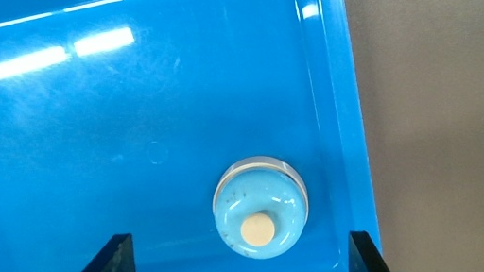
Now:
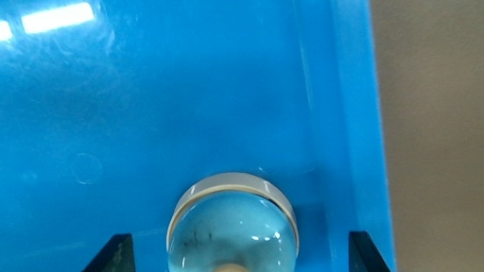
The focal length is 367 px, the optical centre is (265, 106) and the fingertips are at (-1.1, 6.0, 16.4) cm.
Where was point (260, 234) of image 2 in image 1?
[279, 197]
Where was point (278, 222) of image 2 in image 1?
[292, 189]
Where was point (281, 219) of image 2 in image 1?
[294, 188]
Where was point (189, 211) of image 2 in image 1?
[230, 180]
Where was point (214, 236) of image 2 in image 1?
[247, 195]
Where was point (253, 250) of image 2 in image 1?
[274, 206]
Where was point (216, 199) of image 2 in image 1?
[249, 173]
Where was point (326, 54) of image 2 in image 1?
[323, 69]
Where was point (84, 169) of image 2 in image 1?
[155, 153]
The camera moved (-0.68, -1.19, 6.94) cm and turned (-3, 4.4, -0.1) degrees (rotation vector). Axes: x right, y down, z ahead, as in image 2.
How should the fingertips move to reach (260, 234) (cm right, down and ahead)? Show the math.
Match in image 1: (279, 197)
Lens distortion: small
Corrected for the turn = (279, 197) rotated by (3, -4.4, 0.1) degrees = (251, 177)
Parallax in y = 177 - 234 = -57 px
Pixels from centre = 177 - 106 = 71 px
Depth = (focal length * move down - pixels from centre * move ahead) / parallax = (367 * (-1.19) - 71 * 6.94) / (-57) = (-436.73 - 492.74) / (-57) = -929.47 / (-57) = 16.3 cm
Right of the camera = (x - centre x) * depth / focal length = (260 - 265) * 16.3 / 367 = -0.2 cm
Down from the camera = (y - centre y) * depth / focal length = (234 - 106) * 16.3 / 367 = 5.7 cm
From the fingertips = (right, down, depth) - fingertips = (-0.2, 5.7, 16.3) - (-1.1, 6.0, 16.4) = (0.9, -0.3, -0.1) cm
Is that point where the fingertips would close? yes
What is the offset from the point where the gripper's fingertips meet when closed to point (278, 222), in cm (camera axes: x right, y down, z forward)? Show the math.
Match in image 1: (292, 189)
Lens distortion: small
Corrected for the turn = (292, 189) rotated by (3, -4.4, 0.1) degrees = (264, 169)
Parallax in y = 169 - 222 = -53 px
Pixels from centre = 169 - 106 = 63 px
Depth = (focal length * move down - pixels from centre * move ahead) / parallax = (367 * (-1.19) - 63 * 6.94) / (-53) = (-436.73 - 437.22) / (-53) = -873.95 / (-53) = 16.5 cm
Right of the camera = (x - centre x) * depth / focal length = (278 - 265) * 16.5 / 367 = 0.6 cm
Down from the camera = (y - centre y) * depth / focal length = (222 - 106) * 16.5 / 367 = 5.2 cm
From the fingertips = (right, down, depth) - fingertips = (0.6, 5.2, 16.5) - (-1.1, 6.0, 16.4) = (1.7, -0.8, 0.1) cm
Is that point where the fingertips would close? yes
